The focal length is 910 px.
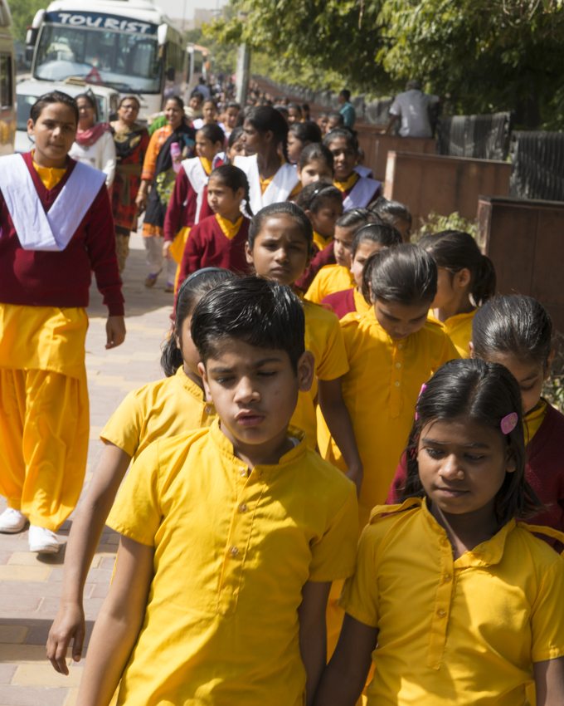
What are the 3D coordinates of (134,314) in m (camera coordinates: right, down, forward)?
(-1.58, -0.41, 9.74)

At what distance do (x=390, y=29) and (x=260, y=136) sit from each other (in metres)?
8.95

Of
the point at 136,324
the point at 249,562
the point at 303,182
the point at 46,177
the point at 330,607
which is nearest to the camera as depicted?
the point at 249,562

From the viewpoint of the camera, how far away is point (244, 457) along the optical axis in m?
1.96

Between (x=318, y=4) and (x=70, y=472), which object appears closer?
(x=70, y=472)

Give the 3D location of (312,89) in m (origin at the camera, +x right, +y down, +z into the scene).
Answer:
(1.67, -14.50, 49.94)

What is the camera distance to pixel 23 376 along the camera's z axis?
14.2 ft

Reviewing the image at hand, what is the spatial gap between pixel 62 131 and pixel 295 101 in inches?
1361

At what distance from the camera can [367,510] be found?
3.23 metres

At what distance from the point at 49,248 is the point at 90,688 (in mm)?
2628

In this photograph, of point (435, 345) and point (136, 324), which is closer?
point (435, 345)

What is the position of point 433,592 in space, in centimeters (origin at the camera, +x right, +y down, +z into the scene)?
(32, 50, 190)

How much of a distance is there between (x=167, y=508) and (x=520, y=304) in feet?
4.09

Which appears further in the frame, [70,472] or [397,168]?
[397,168]

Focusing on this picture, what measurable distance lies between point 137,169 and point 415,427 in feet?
28.8

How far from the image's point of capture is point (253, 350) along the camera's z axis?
188 cm

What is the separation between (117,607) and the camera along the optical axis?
1.91 metres

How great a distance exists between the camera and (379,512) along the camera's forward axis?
82.1 inches

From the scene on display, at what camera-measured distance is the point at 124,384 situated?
23.3 feet

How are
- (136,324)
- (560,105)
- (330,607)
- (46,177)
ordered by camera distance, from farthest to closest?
(560,105)
(136,324)
(46,177)
(330,607)

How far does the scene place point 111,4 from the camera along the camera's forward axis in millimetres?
18281

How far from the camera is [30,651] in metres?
3.44

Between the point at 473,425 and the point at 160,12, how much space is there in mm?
18798
